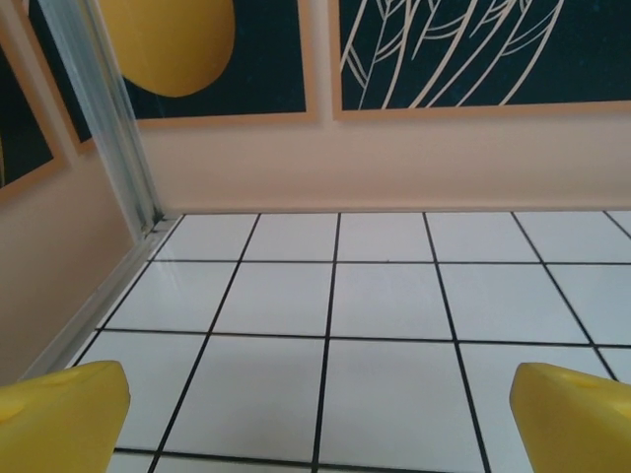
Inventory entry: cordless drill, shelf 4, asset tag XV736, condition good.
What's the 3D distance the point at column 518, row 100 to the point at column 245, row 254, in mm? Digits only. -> 341
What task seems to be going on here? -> No clear task is under way; the gripper is just held open over an empty tiled surface.
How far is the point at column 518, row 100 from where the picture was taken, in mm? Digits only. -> 421
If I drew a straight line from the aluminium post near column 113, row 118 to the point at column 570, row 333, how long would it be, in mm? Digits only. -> 516
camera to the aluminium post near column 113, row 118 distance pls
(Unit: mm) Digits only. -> 463
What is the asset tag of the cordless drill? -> XV736
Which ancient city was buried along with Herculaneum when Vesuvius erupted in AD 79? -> Pompeii
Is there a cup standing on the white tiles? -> No.
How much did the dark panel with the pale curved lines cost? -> Can't tell from the photo.
